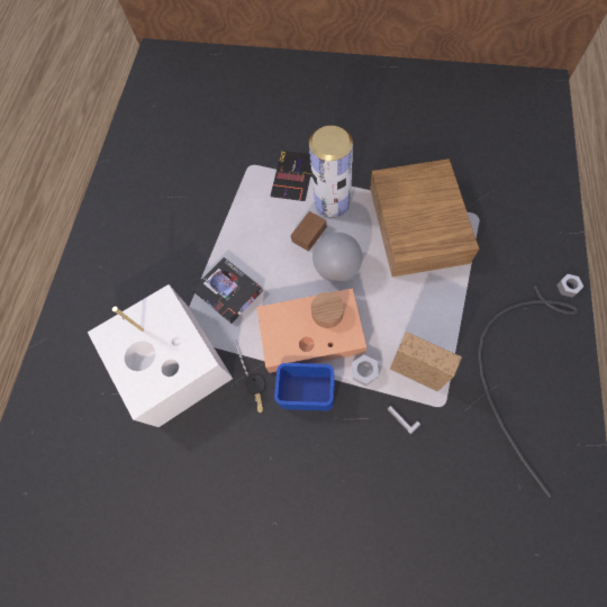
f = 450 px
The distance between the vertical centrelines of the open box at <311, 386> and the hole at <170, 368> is 14.9 centimetres.
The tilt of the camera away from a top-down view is 22°.
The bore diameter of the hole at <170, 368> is 2.0 centimetres.
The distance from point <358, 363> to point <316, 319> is 7.6 centimetres.
